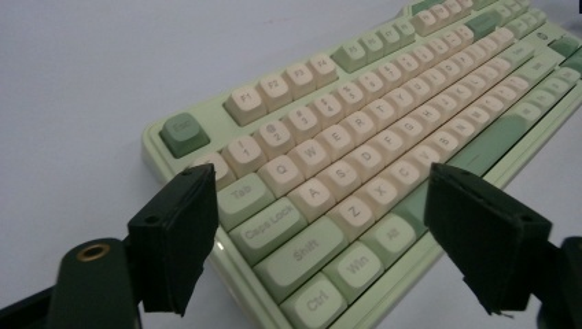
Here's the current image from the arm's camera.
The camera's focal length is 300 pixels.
[request] What's the length of the vector from the point at [205, 111] to the keyboard at [385, 115]?
[reply] 10.4 centimetres
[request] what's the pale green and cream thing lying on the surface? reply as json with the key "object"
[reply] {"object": "keyboard"}
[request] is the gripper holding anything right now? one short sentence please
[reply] no, its black fingers are open with nothing held between them.
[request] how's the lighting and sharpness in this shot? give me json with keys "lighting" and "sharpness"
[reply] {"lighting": "dim", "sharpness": "a bit soft and grainy"}
